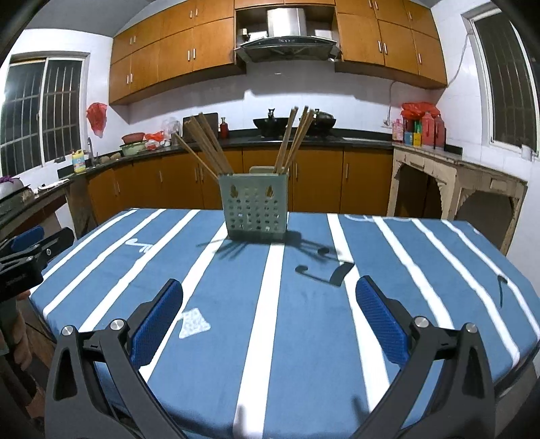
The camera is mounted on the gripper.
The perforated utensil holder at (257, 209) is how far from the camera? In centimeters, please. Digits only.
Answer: 41.1
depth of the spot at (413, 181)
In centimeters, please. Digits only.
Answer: 140.3
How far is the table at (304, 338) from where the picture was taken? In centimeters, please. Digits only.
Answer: 22.1
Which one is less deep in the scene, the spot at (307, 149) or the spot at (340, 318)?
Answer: spot at (340, 318)
